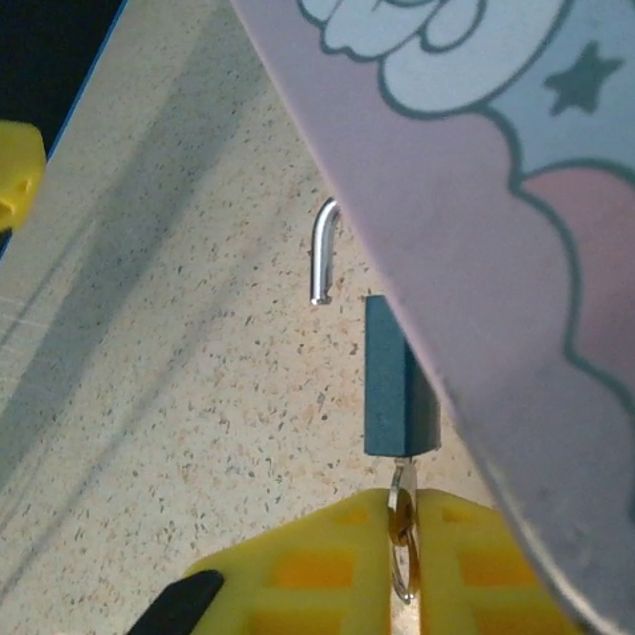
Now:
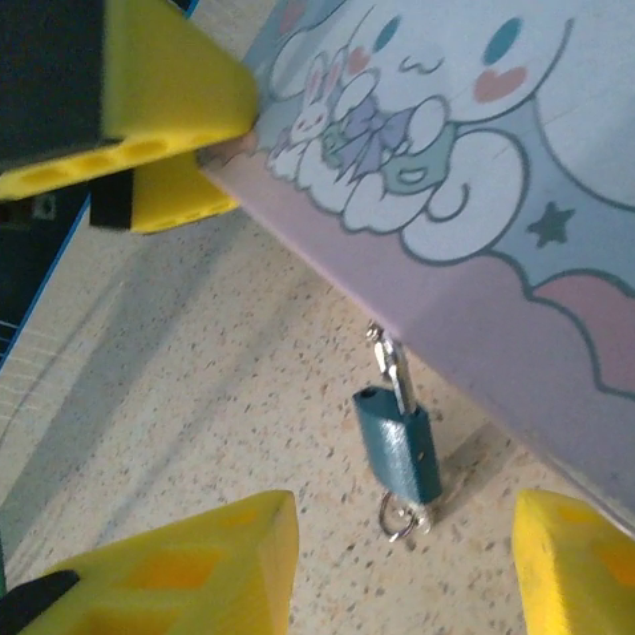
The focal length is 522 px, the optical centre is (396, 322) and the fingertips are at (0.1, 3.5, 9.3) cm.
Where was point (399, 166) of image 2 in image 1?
out of view
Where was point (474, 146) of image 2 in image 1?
out of view
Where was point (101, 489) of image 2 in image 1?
[82, 435]
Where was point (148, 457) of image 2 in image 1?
[133, 393]
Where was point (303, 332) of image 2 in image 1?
[310, 229]
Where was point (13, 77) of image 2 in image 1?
out of view
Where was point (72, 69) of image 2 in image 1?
out of view
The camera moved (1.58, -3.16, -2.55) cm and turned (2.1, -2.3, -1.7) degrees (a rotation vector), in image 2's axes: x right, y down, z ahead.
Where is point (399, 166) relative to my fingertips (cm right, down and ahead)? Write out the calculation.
Same point in image 1: out of view, so can't triangulate
Estimated depth ≈ 8.4 cm
Right of the camera = (x - centre x) * depth / focal length = (399 - 396) * 8.4 / 522 = 0.0 cm
Down from the camera = (y - centre y) * depth / focal length = (166 - 322) * 8.4 / 522 = -2.5 cm
From the fingertips = (right, down, depth) - fingertips = (0.0, -2.5, 8.4) - (0.1, 3.5, 9.3) = (-0.1, -6.0, -0.9) cm
Is that point where the fingertips would close? no
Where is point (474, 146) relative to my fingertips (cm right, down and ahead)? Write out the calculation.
Same point in image 1: out of view, so can't triangulate
Estimated depth ≈ 7.4 cm
Right of the camera = (x - centre x) * depth / focal length = (474 - 396) * 7.4 / 522 = 1.1 cm
Down from the camera = (y - centre y) * depth / focal length = (146 - 322) * 7.4 / 522 = -2.5 cm
From the fingertips = (right, down, depth) - fingertips = (1.1, -2.5, 7.4) - (0.1, 3.5, 9.3) = (1.0, -6.0, -1.9) cm
Is that point where the fingertips would close? no
